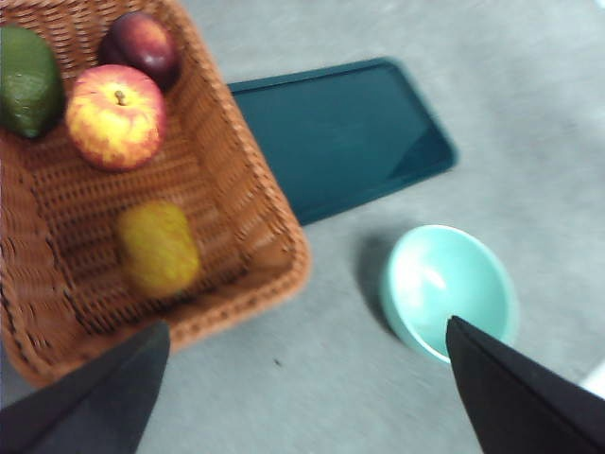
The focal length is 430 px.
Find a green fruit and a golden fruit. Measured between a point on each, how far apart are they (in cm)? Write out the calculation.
Green fruit: at (27, 80), depth ≈ 30.3 cm
Golden fruit: at (158, 247), depth ≈ 29.2 cm
Gap across the image ≈ 15.1 cm
Depth gap = 30.3 - 29.2 = 1.1 cm
Total distance = √(gap across the image² + depth gap²) = √(15.1² + 1.1²) = 15.1 cm
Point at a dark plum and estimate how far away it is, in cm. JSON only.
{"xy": [142, 45], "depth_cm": 33.5}
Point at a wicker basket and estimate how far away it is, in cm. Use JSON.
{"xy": [254, 204], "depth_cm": 34.3}
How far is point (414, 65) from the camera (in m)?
0.55
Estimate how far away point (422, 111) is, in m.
0.52
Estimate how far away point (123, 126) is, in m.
0.30
